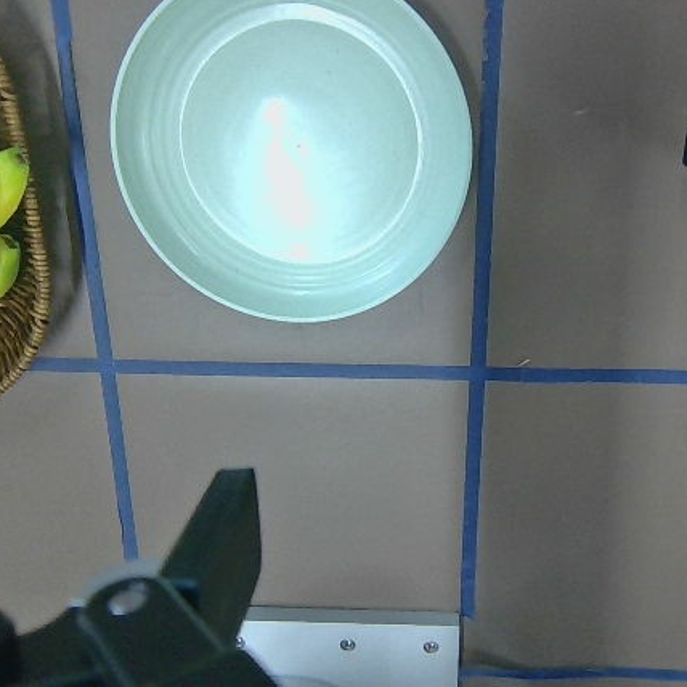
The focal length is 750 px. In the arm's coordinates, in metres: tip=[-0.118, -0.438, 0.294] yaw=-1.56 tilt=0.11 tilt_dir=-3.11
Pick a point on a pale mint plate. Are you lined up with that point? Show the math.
Pale mint plate: pixel (292, 140)
Going straight down, the gripper lands at: (457, 213)
Gap right in the picture ≈ -0.093 m
Gap up in the picture ≈ 0.041 m
Picture right, in the arm's axes = (cos(yaw), sin(yaw)) = (cos(-1.56), sin(-1.56)) = (0.011, -1.000)
Picture up, in the arm's axes = (-sin(yaw), cos(yaw)) = (1.000, 0.011)
Move = gap right * picture right + gap up * picture up = -0.093 * (0.011, -1.000) + 0.041 * (1.000, 0.011) = (0.040, 0.093) m
Goal = tip + move = (-0.118, -0.438) + (0.040, 0.093) = (-0.078, -0.345) m
Length of the move = sqrt(0.040^2 + 0.093^2) = 0.101 m
Lined up (within 0.02 m)? 0.101 >= 0.02, so no
